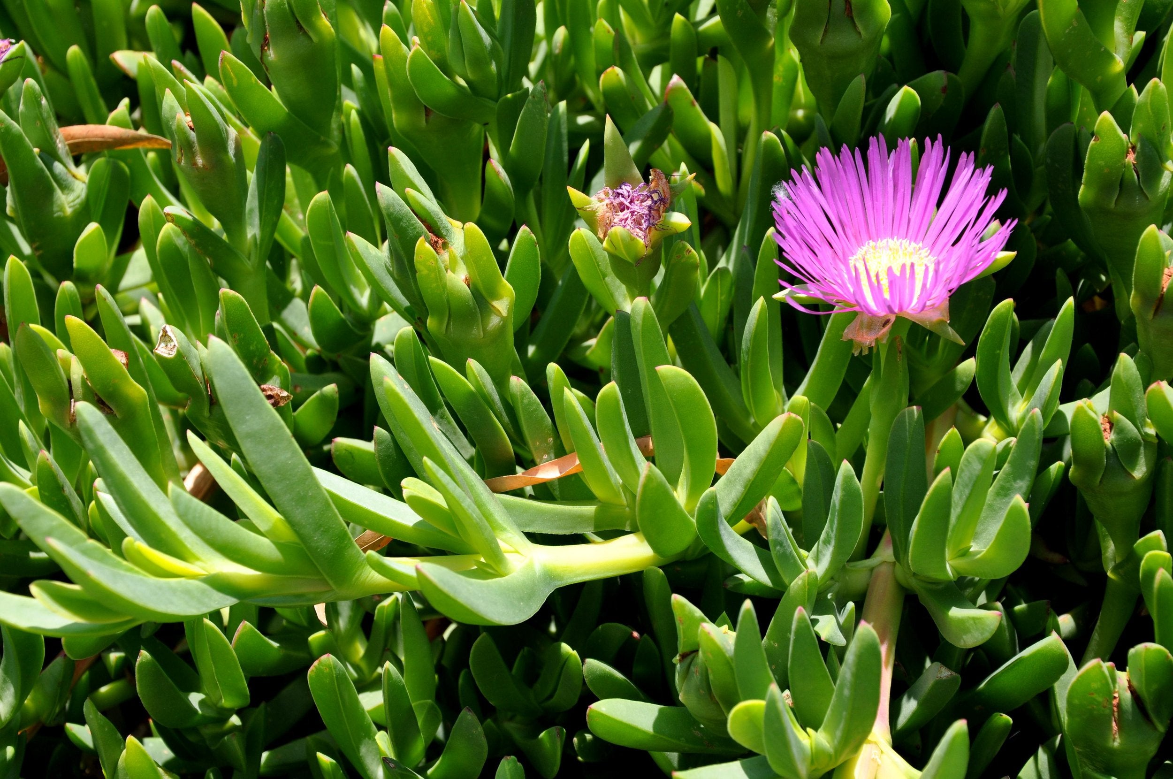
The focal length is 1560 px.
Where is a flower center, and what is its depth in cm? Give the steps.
Pixel: (890, 263)
Opposite edges: (850, 266), (935, 259)
Span in pixels = √((935 - 850)² + (266 - 259)²) = 85 px
Actual span ≈ 2.0 cm
Distance = focal length × actual span / span in pixels = 1560 × 2.0 / 85 = 36.7 cm
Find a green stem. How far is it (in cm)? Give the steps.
Pixel: (885, 628)
Opposite edges: (885, 534), (885, 738)
Span in pixels = 738 - 534 = 204 px
Actual span ≈ 4.7 cm
Distance = focal length × actual span / span in pixels = 1560 × 4.7 / 204 = 35.9 cm
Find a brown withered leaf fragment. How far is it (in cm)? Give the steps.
Pixel: (108, 139)
Opposite edges: (61, 136), (170, 142)
Span in pixels = √((170 - 61)² + (142 - 136)²) = 109 px
Actual span ≈ 3.2 cm
Distance = focal length × actual span / span in pixels = 1560 × 3.2 / 109 = 45.8 cm
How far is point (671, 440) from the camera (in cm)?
34.4
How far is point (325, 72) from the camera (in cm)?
41.2
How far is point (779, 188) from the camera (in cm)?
39.3
